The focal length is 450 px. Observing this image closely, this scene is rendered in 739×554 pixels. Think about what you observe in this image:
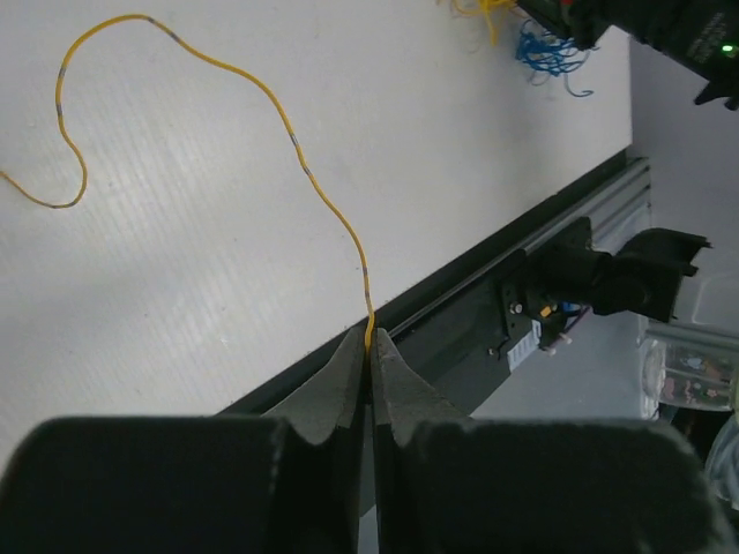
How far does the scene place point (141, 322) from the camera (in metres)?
0.258

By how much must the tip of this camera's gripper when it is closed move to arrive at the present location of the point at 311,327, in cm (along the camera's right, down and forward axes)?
(-4.0, 1.3, 18.4)

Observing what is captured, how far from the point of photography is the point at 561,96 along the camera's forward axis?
49.7 centimetres

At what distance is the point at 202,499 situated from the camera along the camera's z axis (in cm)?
3.0

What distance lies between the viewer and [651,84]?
63.9 centimetres

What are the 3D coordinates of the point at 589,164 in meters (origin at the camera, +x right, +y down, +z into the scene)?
(0.279, -0.152, 0.564)

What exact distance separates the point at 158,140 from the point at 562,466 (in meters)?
0.267

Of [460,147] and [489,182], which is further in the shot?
[489,182]

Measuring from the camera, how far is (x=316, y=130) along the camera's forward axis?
0.309 meters

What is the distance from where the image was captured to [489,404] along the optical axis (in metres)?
0.503

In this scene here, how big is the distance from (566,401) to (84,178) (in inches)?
24.60

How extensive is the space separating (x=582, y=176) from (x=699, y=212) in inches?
10.18

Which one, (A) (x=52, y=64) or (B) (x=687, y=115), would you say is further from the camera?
(B) (x=687, y=115)

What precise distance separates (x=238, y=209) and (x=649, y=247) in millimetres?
391

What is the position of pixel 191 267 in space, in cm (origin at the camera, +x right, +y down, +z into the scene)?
(-10.5, -1.1, 27.0)

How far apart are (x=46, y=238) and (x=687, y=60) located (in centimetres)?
43.3

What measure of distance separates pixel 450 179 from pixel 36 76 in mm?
300

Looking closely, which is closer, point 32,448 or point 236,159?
point 32,448

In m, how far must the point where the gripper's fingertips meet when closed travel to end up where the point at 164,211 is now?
0.165

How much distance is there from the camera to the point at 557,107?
1.623 ft

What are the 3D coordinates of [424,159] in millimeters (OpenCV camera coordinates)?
(48, -105, 379)

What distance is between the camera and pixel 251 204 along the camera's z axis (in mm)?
287

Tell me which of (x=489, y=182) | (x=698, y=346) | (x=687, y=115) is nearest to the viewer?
(x=489, y=182)

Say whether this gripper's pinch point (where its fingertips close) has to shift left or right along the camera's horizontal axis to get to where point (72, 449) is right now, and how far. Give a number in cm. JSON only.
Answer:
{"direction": "left", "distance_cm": 2.0}

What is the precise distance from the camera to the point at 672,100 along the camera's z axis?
631mm

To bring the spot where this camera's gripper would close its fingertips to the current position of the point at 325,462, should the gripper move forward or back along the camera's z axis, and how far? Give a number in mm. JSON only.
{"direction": "back", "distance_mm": 105}

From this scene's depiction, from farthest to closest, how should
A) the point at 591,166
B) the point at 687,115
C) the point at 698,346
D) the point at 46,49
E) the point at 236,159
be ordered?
the point at 698,346, the point at 687,115, the point at 591,166, the point at 236,159, the point at 46,49
